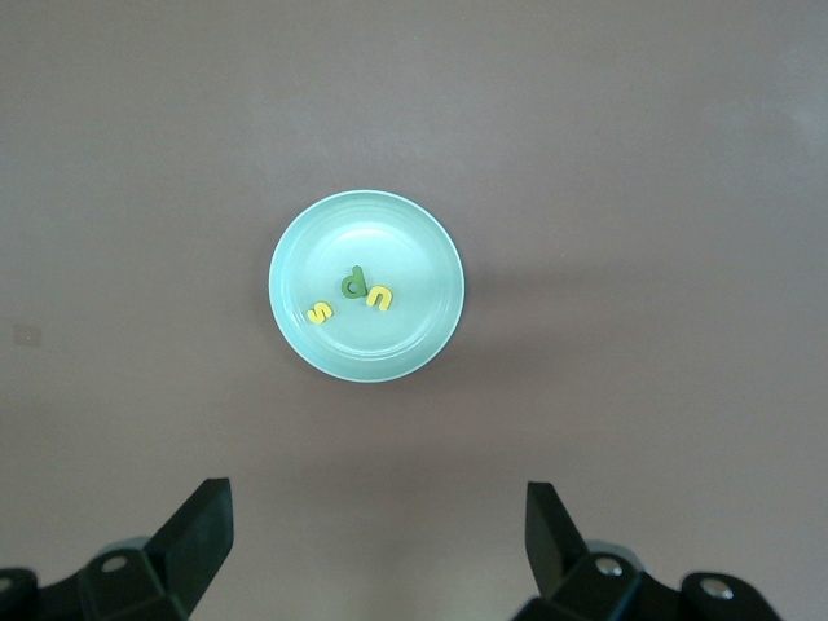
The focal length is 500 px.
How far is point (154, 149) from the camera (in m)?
0.506
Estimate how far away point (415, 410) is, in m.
0.558
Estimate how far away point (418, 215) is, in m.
0.502
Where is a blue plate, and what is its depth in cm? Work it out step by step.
Position in the image: (366, 271)
Endpoints: (269, 285), (463, 285)
Size in the image = 463 − 269 = 194 px
Real size ≈ 19.8 cm
Depth = focal length × real size ÷ size in the image = 500 × 19.8 ÷ 194 = 51.0 cm
